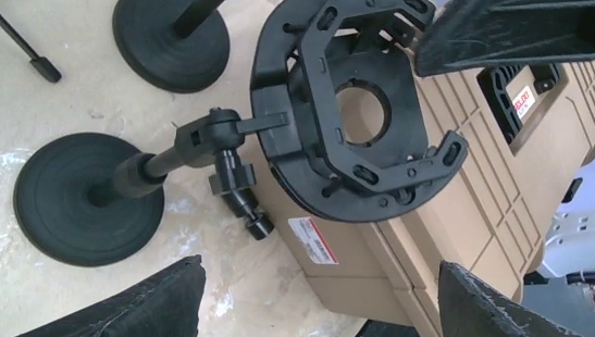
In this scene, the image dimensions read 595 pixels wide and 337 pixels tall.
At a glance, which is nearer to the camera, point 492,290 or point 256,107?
point 492,290

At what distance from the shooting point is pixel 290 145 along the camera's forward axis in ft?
0.615

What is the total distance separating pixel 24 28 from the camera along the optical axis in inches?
15.80

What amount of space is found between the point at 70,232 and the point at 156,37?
0.615 feet

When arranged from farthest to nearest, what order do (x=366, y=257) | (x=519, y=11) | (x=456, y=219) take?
1. (x=366, y=257)
2. (x=456, y=219)
3. (x=519, y=11)

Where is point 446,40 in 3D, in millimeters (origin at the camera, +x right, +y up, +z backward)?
(58, 50, -178)

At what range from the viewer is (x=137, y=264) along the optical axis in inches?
16.26

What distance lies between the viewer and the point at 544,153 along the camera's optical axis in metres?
0.423

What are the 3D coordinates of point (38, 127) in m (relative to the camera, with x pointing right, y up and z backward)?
(-0.203, 0.032, -0.392)

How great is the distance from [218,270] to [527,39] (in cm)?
35.1

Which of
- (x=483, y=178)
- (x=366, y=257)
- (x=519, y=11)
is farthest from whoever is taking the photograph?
(x=366, y=257)

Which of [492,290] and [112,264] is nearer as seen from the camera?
[492,290]

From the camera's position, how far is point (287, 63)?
0.632ft

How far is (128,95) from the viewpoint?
17.24 inches

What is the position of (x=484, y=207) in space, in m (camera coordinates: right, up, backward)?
(0.146, -0.030, -0.349)

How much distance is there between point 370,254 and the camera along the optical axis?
1.265 feet

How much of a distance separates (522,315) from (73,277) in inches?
14.63

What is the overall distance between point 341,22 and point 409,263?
0.205 metres

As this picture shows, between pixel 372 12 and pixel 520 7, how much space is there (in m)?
0.061

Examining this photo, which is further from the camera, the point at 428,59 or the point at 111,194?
the point at 111,194

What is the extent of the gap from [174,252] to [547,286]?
2.167 ft

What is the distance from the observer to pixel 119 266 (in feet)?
1.328

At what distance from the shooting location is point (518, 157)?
0.393 meters
